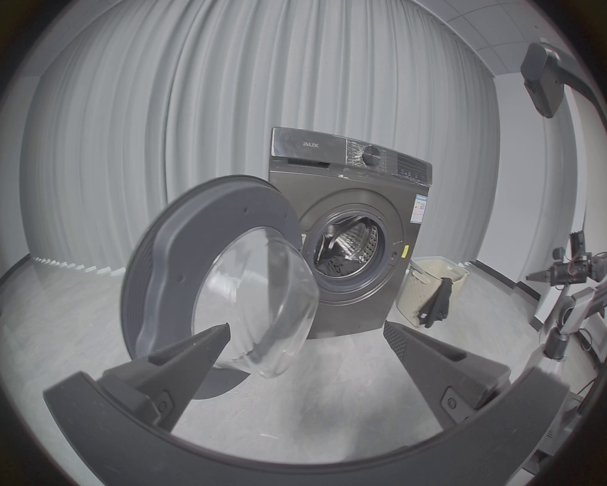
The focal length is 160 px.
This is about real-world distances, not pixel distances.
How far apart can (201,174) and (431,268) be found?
1.615 metres

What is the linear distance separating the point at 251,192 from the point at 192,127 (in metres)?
0.926

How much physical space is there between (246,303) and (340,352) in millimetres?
678

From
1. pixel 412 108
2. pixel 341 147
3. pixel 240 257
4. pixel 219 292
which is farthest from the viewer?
pixel 412 108

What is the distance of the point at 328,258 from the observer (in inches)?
35.98

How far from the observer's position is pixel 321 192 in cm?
48.0

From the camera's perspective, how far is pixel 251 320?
220 mm

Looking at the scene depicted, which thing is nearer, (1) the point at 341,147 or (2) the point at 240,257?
(2) the point at 240,257

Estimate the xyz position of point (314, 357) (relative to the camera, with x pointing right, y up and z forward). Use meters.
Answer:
(0.048, -0.518, 0.644)

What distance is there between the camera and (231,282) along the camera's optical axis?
210mm

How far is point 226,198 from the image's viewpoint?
198mm

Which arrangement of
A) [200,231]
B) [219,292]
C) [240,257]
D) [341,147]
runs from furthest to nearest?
[341,147] > [240,257] > [219,292] > [200,231]

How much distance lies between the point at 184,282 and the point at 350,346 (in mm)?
805

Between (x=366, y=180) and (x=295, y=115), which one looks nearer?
(x=366, y=180)

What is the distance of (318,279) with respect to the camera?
1.976ft

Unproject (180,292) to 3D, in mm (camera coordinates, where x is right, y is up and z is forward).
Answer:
(-144, -60, 161)

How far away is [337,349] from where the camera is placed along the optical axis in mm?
688

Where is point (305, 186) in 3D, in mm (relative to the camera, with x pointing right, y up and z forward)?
(6, 161, 466)

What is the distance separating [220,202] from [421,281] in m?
0.993

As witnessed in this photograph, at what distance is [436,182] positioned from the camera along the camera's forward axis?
44.81 inches

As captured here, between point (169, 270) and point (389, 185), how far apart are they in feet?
1.967

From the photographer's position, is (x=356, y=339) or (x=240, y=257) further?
(x=356, y=339)

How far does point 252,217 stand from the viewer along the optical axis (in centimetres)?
25.6
